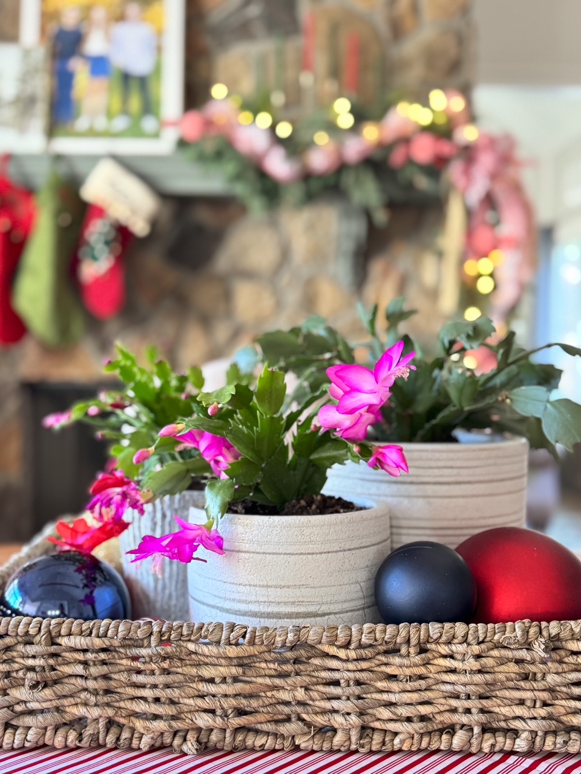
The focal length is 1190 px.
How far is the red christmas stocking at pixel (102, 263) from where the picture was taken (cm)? 328.6 cm
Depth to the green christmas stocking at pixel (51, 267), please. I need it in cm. 323.9 cm
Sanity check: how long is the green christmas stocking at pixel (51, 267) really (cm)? 47.2 cm
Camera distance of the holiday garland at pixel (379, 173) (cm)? 325.5 cm
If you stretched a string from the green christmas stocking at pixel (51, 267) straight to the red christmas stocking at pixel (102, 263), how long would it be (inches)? 5.5 in
